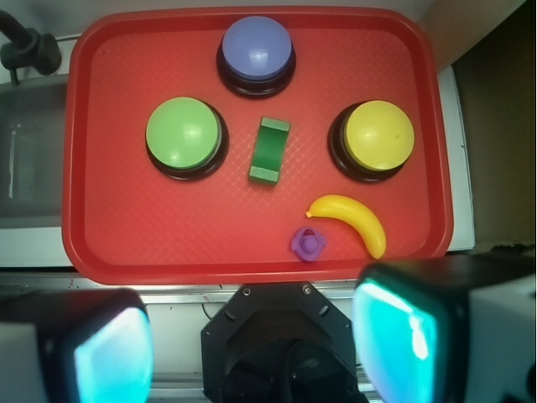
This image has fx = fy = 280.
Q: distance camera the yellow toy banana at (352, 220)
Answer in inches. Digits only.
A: 10.7
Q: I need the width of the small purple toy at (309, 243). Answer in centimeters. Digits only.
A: 3.1
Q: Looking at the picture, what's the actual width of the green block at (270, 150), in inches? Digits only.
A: 1.2
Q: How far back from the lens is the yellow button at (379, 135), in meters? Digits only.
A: 0.263
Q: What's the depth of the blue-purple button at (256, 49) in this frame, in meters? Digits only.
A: 0.272
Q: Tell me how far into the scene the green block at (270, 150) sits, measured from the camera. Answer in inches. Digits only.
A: 11.2
